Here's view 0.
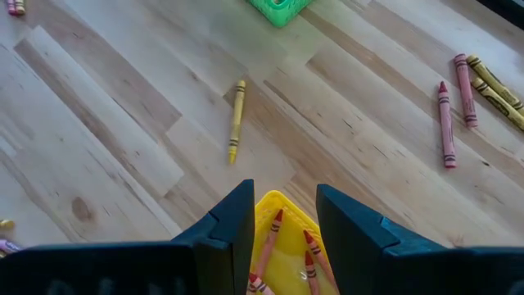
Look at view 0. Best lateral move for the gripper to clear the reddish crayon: left.
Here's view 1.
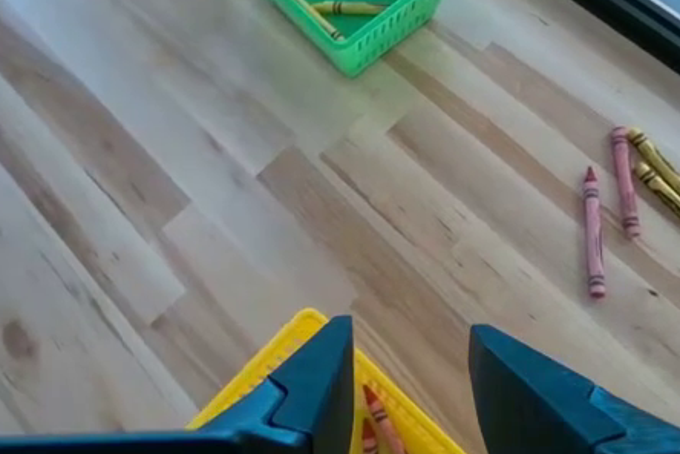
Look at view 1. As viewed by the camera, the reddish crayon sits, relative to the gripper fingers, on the right.
